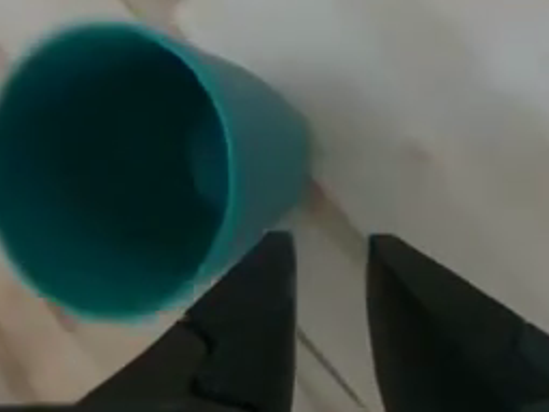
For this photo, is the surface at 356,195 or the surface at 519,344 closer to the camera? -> the surface at 519,344
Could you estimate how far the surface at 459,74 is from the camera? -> 278 mm
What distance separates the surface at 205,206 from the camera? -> 295 mm
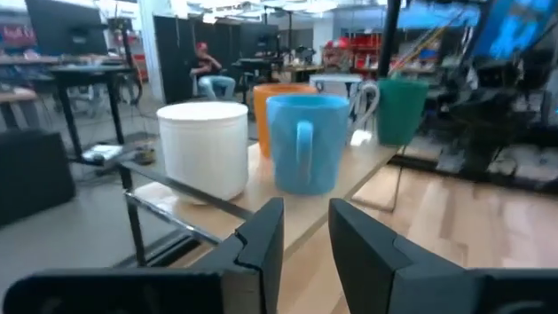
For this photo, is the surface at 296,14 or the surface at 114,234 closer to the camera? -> the surface at 114,234
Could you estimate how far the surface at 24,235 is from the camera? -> 1780 mm
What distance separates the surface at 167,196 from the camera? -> 307 mm
